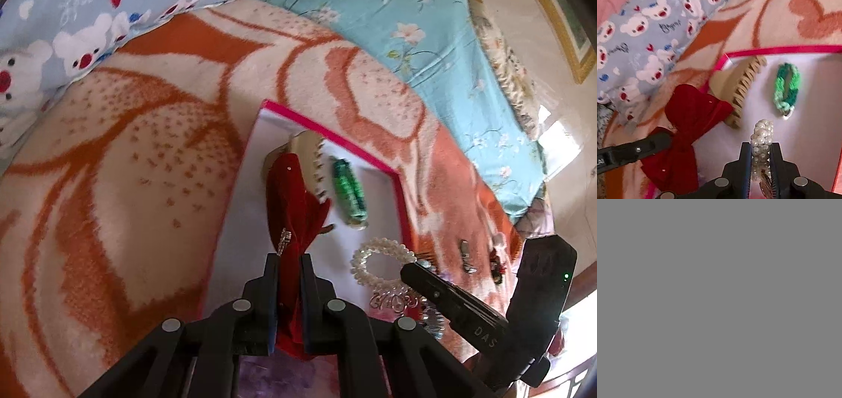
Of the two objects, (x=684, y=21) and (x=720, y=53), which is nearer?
(x=720, y=53)

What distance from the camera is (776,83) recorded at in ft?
0.72

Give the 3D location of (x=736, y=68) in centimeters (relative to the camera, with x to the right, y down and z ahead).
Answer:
(2.4, -4.5, 25.8)

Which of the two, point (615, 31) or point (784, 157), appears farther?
point (615, 31)

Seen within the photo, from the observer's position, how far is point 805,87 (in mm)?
198

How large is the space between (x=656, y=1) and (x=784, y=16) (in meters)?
0.33

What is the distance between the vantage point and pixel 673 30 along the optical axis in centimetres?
42.1

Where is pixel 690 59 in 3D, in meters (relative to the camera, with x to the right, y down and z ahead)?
(-0.075, -0.096, 0.431)

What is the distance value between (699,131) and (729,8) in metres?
0.39

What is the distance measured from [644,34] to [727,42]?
8.12 inches

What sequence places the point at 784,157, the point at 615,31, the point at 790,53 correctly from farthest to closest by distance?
the point at 615,31 → the point at 790,53 → the point at 784,157

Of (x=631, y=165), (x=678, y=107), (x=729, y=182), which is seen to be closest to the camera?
(x=729, y=182)

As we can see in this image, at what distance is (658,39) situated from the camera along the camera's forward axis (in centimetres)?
40.5

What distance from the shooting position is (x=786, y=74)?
22.0cm

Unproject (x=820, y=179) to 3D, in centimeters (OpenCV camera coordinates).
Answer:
(8.7, 7.3, 13.0)

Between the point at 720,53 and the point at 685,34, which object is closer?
the point at 720,53

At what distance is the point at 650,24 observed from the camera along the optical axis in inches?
15.48

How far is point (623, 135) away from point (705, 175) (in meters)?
0.32

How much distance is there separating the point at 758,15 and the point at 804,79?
0.22 m

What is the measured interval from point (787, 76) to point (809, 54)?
4.6 cm

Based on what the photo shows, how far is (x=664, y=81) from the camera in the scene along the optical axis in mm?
447

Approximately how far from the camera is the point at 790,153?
0.16m

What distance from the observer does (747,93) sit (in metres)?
0.25
